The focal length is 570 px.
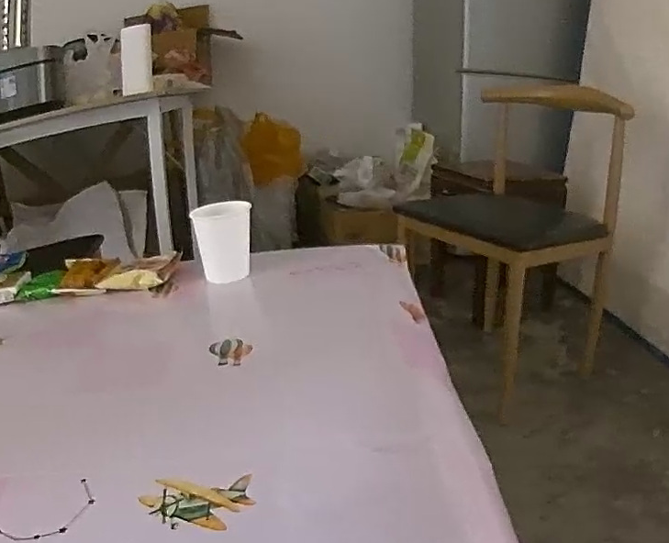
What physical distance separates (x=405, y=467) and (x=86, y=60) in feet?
5.269

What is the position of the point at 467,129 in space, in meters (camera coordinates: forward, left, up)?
(2.037, -0.475, 0.544)

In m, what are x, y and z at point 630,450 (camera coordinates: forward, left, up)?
(1.060, -0.641, -0.366)

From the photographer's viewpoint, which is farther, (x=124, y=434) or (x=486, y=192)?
(x=486, y=192)

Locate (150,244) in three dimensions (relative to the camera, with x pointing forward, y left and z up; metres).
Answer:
(1.903, 0.637, 0.115)

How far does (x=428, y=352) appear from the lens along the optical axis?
0.503 m

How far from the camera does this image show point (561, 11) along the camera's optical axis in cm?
190.7

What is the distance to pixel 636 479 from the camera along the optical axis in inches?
38.31

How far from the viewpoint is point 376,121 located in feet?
8.394

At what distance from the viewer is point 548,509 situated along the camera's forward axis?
2.991 ft

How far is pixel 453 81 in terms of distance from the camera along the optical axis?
206.3 centimetres

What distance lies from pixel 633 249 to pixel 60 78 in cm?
175.3

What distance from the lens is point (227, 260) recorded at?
0.686 metres

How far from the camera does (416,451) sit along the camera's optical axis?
1.187 ft

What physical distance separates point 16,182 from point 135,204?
738mm

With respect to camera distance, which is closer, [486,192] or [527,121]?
[486,192]

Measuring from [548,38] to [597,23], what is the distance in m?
0.237

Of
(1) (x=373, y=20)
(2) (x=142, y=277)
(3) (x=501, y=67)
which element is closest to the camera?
(2) (x=142, y=277)

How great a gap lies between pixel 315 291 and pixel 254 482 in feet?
1.114

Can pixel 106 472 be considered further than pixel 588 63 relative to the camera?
No

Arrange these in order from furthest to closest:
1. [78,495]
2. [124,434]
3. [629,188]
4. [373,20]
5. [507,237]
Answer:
[373,20] > [629,188] > [507,237] > [124,434] > [78,495]

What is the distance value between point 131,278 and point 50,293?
0.125 m

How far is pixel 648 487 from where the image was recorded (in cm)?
94.6
